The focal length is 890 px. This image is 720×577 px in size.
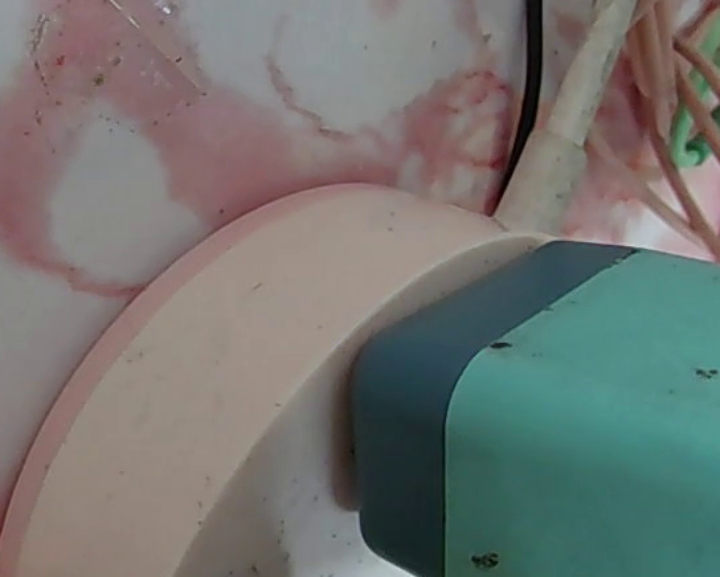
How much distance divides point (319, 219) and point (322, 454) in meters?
0.029

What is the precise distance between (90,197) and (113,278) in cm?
1.0

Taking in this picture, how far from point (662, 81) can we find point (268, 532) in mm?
143

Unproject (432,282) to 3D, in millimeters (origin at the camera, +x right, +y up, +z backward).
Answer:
(8, 1, -93)

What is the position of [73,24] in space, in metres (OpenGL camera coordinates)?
(-0.029, 0.027, -0.085)

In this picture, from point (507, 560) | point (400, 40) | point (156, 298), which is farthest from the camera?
point (400, 40)

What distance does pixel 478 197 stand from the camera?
15.2 centimetres

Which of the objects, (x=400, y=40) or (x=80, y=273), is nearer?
(x=80, y=273)

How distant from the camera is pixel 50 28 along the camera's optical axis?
0.274 ft

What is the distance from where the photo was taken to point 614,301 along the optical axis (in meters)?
0.088

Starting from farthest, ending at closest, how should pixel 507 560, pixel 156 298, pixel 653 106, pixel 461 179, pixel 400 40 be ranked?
pixel 653 106
pixel 461 179
pixel 400 40
pixel 156 298
pixel 507 560

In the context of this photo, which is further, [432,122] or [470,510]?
[432,122]

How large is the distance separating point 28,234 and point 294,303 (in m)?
0.029

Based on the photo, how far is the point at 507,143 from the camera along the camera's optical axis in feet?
0.507

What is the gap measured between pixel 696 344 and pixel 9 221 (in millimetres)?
69

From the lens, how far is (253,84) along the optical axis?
10.6cm

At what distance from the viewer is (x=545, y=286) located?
9.3 centimetres

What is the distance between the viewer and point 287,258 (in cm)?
9.7

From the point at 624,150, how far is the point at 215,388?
0.446ft

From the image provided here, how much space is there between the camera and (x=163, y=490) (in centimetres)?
8.2

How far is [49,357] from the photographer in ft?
0.312

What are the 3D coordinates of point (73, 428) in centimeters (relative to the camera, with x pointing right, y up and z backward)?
(-3.0, -1.5, -9.2)

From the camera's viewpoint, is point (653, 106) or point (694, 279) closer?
point (694, 279)
